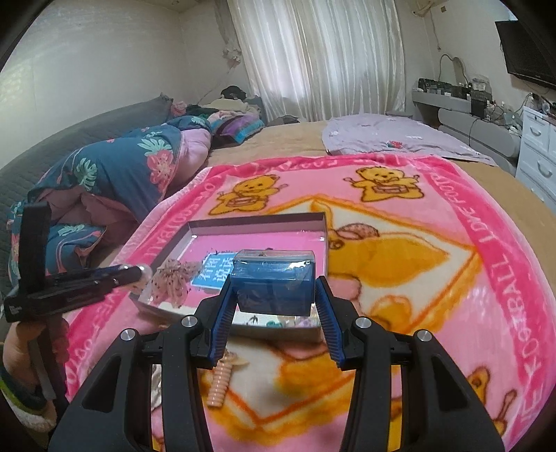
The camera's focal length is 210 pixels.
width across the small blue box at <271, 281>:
4 cm.
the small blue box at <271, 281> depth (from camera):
10 cm.
